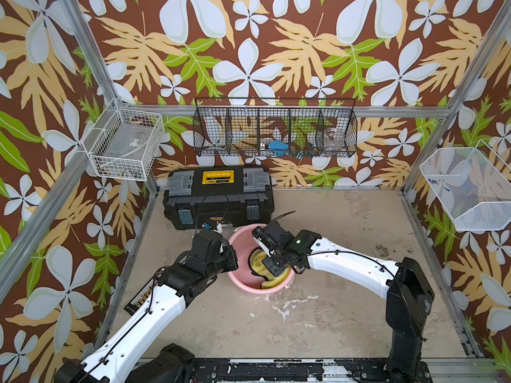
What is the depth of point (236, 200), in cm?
96.4
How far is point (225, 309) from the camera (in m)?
0.89
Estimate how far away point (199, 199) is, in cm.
95.6
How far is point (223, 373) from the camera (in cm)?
76.4
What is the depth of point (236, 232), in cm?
80.9
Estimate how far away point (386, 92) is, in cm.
91.4
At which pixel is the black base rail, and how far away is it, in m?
(200, 374), 0.756 m
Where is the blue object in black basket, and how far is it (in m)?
(279, 147), 0.963 m
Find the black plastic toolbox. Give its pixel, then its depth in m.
(211, 195), 0.966 m
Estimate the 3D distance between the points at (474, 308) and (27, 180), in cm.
130.2
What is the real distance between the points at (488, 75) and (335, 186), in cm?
64.8
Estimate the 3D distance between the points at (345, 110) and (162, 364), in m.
0.94
